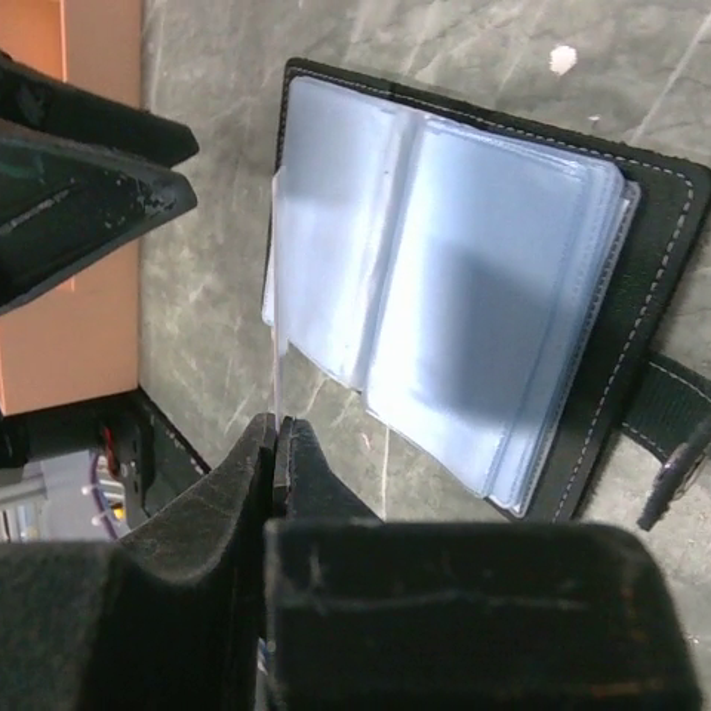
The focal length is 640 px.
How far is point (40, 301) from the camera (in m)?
0.39
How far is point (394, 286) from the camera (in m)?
0.20
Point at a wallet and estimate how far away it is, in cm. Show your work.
Position in the image: (488, 230)
Opposite edges: (446, 468), (539, 124)
Apparent size = √((539 − 446)² + (468 − 124)²) = 356 px
Actual size ≈ 9.9 cm
Distance from the camera = focal length × actual size / apparent size = 640 × 9.9 / 356 = 17.8 cm
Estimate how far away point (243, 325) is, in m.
0.31
